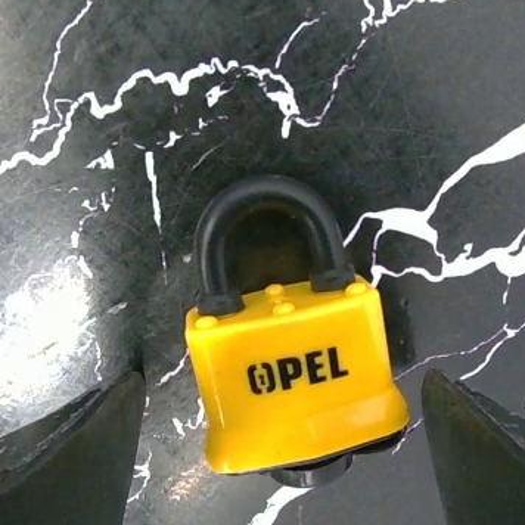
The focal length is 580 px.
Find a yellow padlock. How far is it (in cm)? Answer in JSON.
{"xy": [301, 395], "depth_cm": 12.6}
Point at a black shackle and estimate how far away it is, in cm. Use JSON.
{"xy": [258, 193], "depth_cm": 13.1}
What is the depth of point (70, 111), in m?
0.127
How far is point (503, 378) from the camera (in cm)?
16.5
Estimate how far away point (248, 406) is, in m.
0.124
